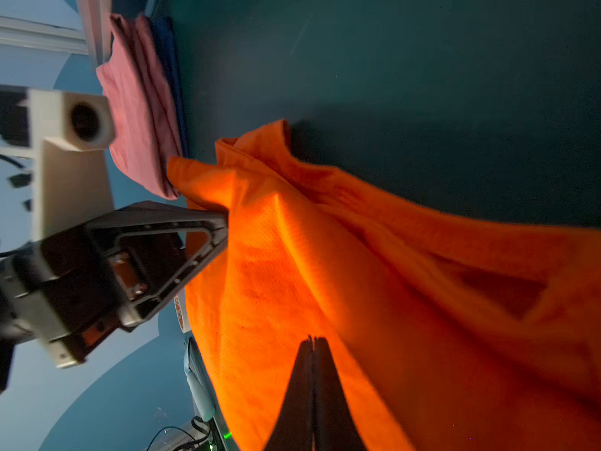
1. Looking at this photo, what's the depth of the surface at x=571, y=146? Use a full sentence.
The estimated depth of the surface at x=571, y=146 from the camera is 5.8 cm.
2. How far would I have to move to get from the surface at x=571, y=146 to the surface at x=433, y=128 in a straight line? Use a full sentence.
The segment joining the surface at x=571, y=146 and the surface at x=433, y=128 has a length of 3.5 cm.
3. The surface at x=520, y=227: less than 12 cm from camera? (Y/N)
Y
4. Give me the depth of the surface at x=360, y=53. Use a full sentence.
In this image, the depth of the surface at x=360, y=53 is roughly 9.9 cm.
